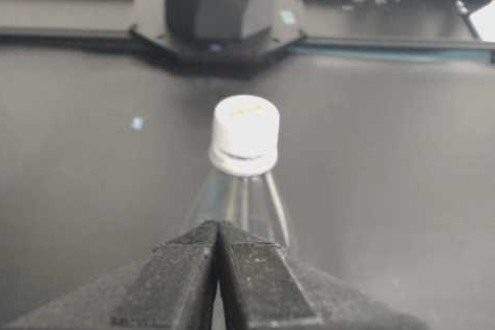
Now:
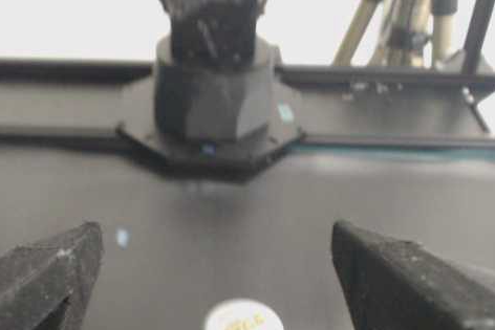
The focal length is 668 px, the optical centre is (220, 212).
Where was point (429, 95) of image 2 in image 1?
[424, 6]
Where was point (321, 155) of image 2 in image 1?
[320, 57]
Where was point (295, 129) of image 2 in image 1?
[296, 30]
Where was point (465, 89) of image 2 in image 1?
[458, 2]
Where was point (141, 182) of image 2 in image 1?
[153, 78]
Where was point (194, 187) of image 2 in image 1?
[202, 82]
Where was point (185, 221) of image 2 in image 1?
[194, 109]
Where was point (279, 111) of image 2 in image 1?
[282, 16]
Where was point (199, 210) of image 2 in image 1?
[207, 100]
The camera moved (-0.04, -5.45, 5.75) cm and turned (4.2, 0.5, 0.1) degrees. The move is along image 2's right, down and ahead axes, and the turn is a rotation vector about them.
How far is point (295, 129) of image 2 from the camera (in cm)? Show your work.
In image 1: (296, 30)
Lens distortion: small
Without the rotation = (296, 30) rotated by (-4.2, -0.5, -0.1) degrees = (289, 82)
Disparity in y = 82 - 129 = -47 px
Pixels from centre = 82 - 212 = -130 px
Depth = (focal length · move down - pixels from centre · move ahead) / disparity = (668 · (-5.45) - (-130) · 5.75) / (-47) = (-3640.6 - (-747.5)) / (-47) = -2893.1 / (-47) = 61.6 cm
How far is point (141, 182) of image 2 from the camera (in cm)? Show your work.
In image 1: (153, 78)
Lens distortion: small
Without the rotation = (153, 78) rotated by (-4.2, -0.5, -0.1) degrees = (148, 128)
Disparity in y = 128 - 182 = -54 px
Pixels from centre = 128 - 212 = -84 px
Depth = (focal length · move down - pixels from centre · move ahead) / disparity = (668 · (-5.45) - (-84) · 5.75) / (-54) = (-3640.6 - (-483)) / (-54) = -3157.6 / (-54) = 58.5 cm
